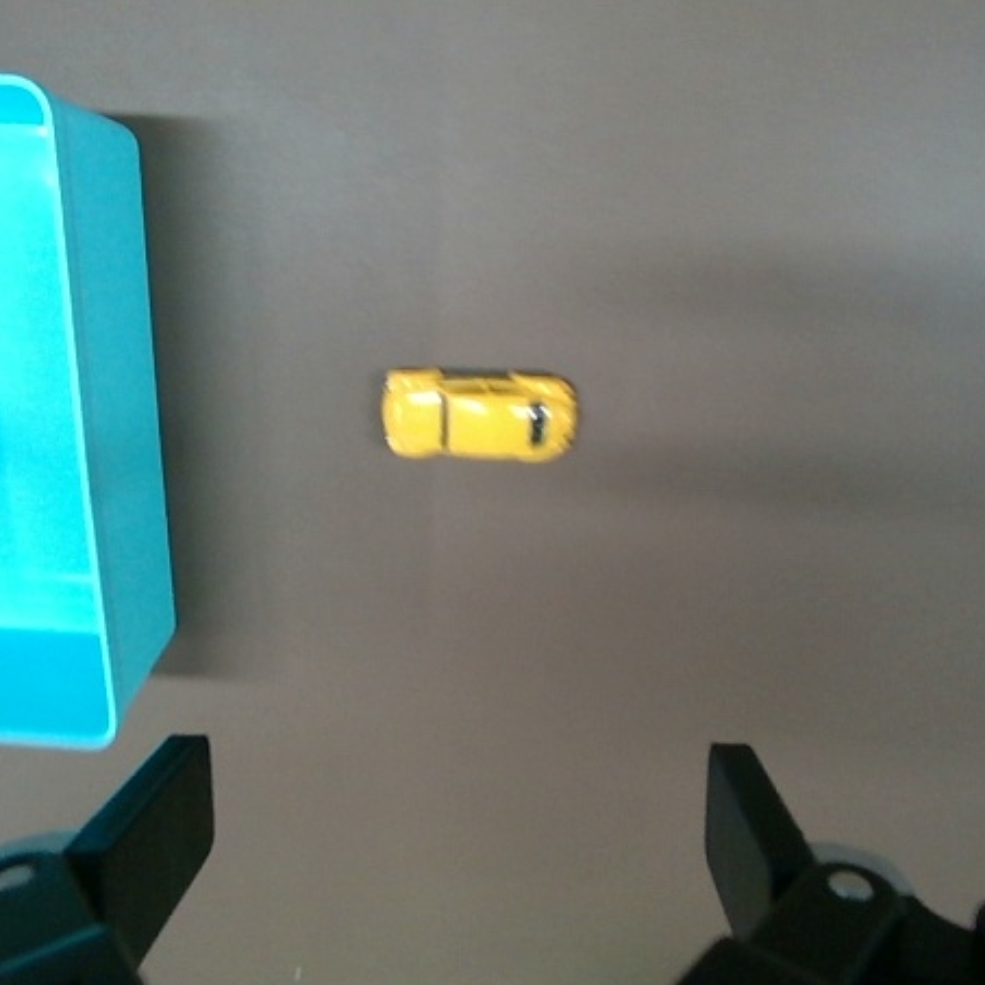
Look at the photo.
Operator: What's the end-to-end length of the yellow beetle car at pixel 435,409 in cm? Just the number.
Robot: 10.6
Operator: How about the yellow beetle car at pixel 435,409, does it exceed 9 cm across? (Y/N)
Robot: N
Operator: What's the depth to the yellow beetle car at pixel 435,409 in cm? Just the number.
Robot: 45.2
